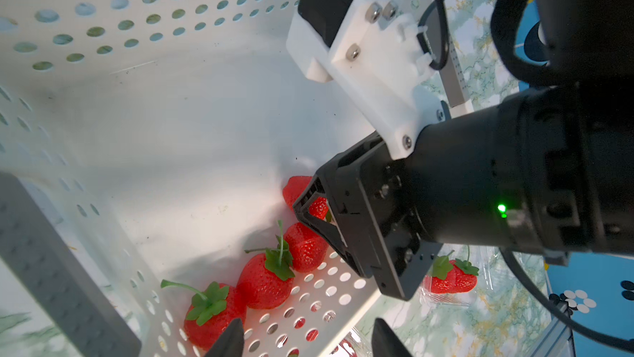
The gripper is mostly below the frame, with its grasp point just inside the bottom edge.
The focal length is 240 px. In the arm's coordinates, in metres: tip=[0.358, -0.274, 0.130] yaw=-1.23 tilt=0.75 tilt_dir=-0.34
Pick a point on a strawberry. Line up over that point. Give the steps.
Strawberry: pixel (307, 243)
Spot straight below the gripper: (235, 278)
Error right in the image ~ 0.050 m
Error up in the image ~ 0.025 m
Image right, in the arm's axes = (cos(yaw), sin(yaw)) = (cos(-1.23), sin(-1.23)) = (0.334, -0.942)
Image up, in the arm's axes = (-sin(yaw), cos(yaw)) = (0.942, 0.334)
Move = error right * image right + error up * image up = 0.050 * (0.334, -0.942) + 0.025 * (0.942, 0.334) = (0.040, -0.039) m
Target = tip + move = (0.358, -0.274) + (0.040, -0.039) = (0.398, -0.313) m
Distance to move = sqrt(0.040**2 + (-0.039)**2) = 0.056 m
Lined up before moving (within 0.02 m)? 0.056 >= 0.02, so no
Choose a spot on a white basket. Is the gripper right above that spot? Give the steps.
White basket: pixel (162, 135)
Spot straight below the gripper: (235, 278)
Error right in the image ~ -0.052 m
Error up in the image ~ 0.098 m
Image right, in the arm's axes = (cos(yaw), sin(yaw)) = (cos(-1.23), sin(-1.23)) = (0.334, -0.942)
Image up, in the arm's axes = (-sin(yaw), cos(yaw)) = (0.942, 0.334)
Move = error right * image right + error up * image up = -0.052 * (0.334, -0.942) + 0.098 * (0.942, 0.334) = (0.075, 0.082) m
Target = tip + move = (0.358, -0.274) + (0.075, 0.082) = (0.433, -0.192) m
Distance to move = sqrt(0.075**2 + 0.082**2) = 0.111 m
Lined up (within 0.02 m)? 0.111 >= 0.02, so no
